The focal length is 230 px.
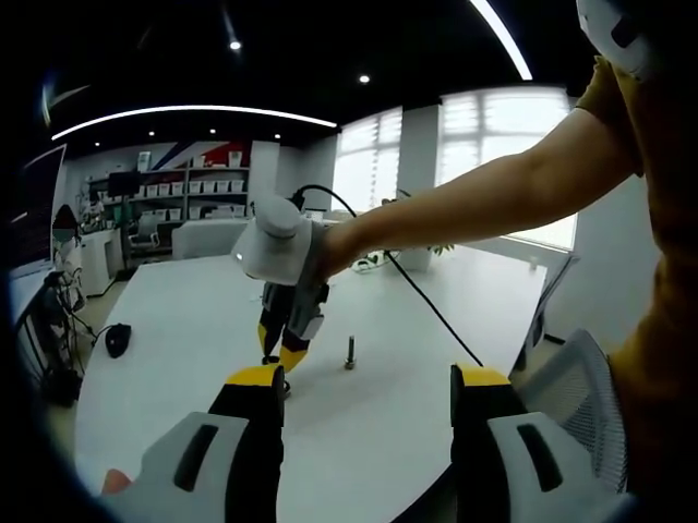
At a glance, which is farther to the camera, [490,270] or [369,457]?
[490,270]

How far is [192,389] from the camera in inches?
9.58

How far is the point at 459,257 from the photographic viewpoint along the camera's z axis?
149.1 centimetres

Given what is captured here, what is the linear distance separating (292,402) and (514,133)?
288.9cm

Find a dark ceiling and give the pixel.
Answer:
(326, 45)

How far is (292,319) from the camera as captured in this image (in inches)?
9.41

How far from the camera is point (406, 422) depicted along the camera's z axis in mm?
255

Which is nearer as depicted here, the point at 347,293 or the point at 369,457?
the point at 369,457

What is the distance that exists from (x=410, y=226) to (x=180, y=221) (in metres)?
4.935

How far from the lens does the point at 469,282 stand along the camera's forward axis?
3.000 feet

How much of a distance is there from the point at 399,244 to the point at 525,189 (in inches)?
6.03

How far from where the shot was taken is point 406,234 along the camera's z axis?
0.240 m

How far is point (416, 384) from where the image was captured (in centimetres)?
33.3

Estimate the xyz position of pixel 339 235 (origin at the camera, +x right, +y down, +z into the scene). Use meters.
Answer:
(-0.021, -0.033, 0.242)

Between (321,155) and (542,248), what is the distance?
15.105 feet

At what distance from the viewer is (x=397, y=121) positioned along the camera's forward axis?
3.113 meters

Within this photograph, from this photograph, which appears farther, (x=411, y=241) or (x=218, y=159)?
(x=218, y=159)

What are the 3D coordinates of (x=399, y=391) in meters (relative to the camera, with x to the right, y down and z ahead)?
(0.062, 0.192, 0.316)
